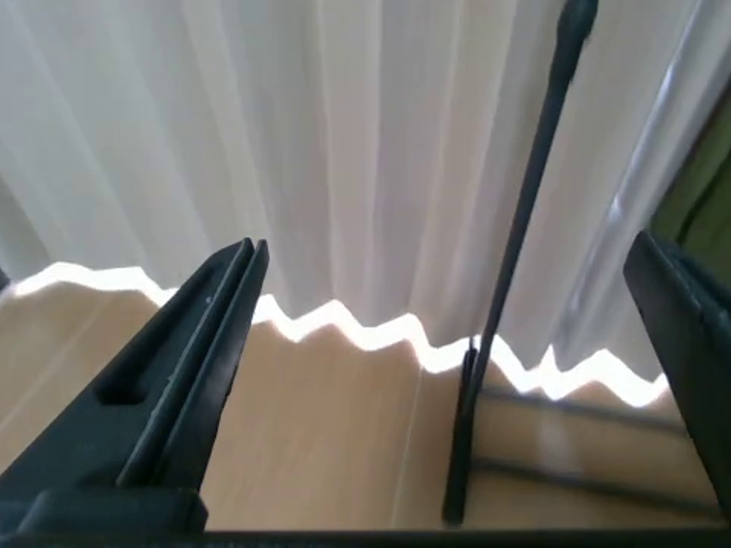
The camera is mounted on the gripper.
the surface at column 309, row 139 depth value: 87 cm
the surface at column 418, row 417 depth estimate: 106 cm
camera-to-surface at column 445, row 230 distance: 95 cm
